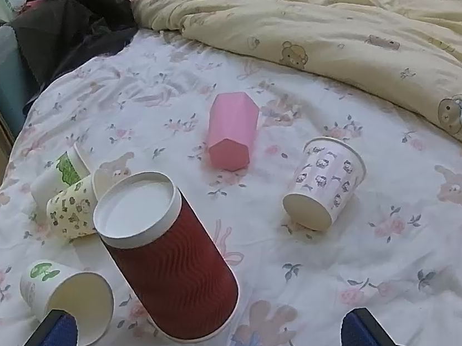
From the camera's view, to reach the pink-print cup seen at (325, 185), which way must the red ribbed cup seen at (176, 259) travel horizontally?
right
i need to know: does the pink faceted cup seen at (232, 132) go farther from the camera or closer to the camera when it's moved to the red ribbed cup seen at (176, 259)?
closer
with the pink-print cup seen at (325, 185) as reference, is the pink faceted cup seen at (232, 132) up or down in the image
up
